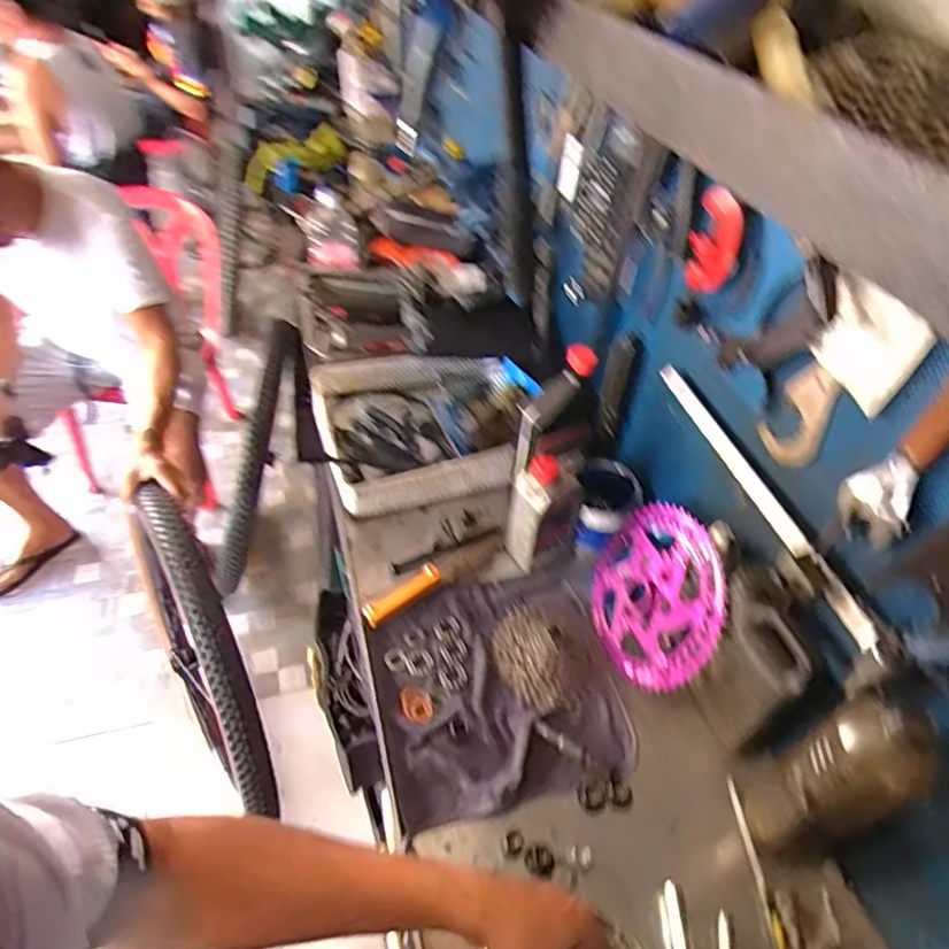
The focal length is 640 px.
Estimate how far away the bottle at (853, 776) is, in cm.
57.5
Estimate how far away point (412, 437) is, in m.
0.956
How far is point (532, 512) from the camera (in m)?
0.814
